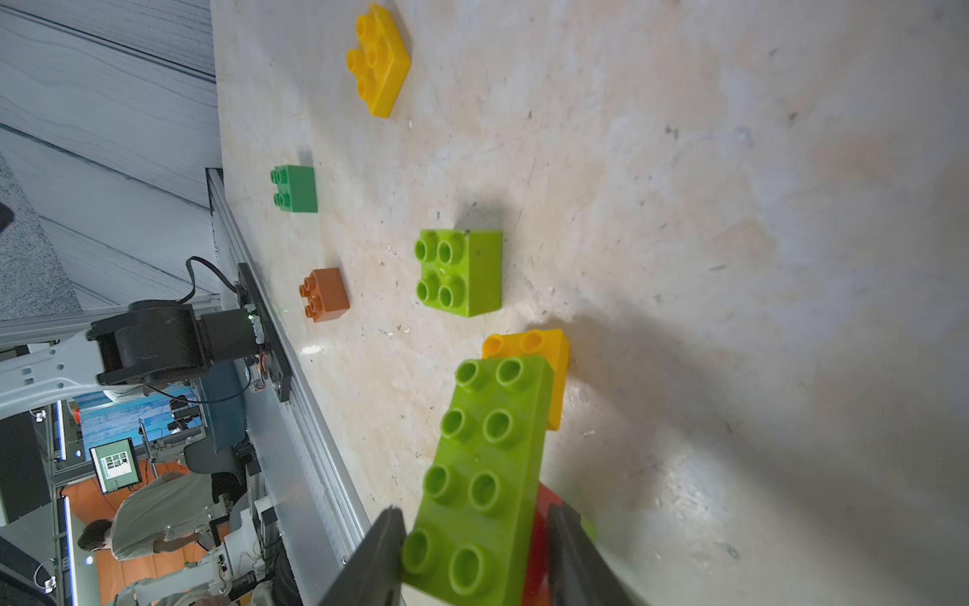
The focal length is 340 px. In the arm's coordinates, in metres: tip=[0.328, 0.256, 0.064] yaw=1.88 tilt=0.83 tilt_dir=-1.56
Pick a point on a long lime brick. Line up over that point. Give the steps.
Long lime brick: pixel (487, 472)
Where the gripper would land: (480, 516)
Error right in the picture ≈ 0.004 m
Error up in the picture ≈ 0.016 m
Picture right, in the arm's axes = (cos(yaw), sin(yaw)) = (cos(1.88), sin(1.88)) = (-0.304, 0.953)
Picture up, in the arm's axes = (-sin(yaw), cos(yaw)) = (-0.953, -0.304)
Move = error right × picture right + error up × picture up = 0.004 × (-0.304, 0.953) + 0.016 × (-0.953, -0.304) = (-0.016, -0.001) m
Target = tip + move = (0.328, 0.256) + (-0.016, -0.001) = (0.312, 0.255) m
Length of the move = √((-0.016)² + (-0.001)²) = 0.016 m
Already lined up (within 0.02 m)? 0.016 < 0.02, so yes
